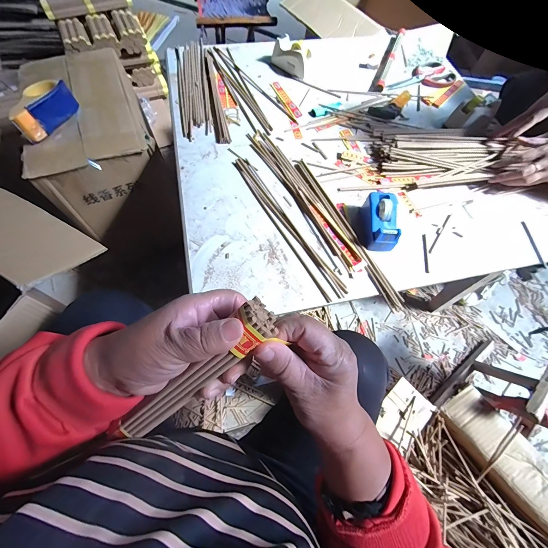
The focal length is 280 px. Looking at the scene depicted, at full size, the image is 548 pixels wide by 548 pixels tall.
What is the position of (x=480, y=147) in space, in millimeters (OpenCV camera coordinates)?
(442, -272, 601)

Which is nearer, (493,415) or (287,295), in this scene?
(287,295)

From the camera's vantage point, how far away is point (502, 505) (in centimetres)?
55.6

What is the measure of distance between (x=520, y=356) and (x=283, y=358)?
3.456 ft

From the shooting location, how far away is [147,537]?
0.167 metres

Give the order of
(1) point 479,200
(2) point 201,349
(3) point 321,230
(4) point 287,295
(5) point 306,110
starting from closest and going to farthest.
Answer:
(2) point 201,349
(4) point 287,295
(3) point 321,230
(1) point 479,200
(5) point 306,110

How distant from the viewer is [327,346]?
0.649ft

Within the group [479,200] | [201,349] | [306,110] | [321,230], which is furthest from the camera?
[306,110]

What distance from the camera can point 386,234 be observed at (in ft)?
1.580

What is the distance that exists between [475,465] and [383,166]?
649 millimetres

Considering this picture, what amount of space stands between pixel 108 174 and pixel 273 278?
1.646ft

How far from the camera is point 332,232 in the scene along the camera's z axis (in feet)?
1.710

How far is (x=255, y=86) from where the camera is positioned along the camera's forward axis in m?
0.707

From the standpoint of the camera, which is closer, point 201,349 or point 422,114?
point 201,349

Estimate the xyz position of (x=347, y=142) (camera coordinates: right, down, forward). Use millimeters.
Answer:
(167, -298, 634)

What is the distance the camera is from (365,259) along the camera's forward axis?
49.8 centimetres

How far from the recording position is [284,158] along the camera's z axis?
0.601 metres

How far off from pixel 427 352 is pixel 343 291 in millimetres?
585

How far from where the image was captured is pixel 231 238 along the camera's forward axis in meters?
0.511

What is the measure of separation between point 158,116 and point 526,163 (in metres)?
1.267

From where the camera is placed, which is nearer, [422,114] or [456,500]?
[456,500]

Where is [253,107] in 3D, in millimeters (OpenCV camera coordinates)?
(-50, -401, 675)

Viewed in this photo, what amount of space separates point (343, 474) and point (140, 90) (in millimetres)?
1520
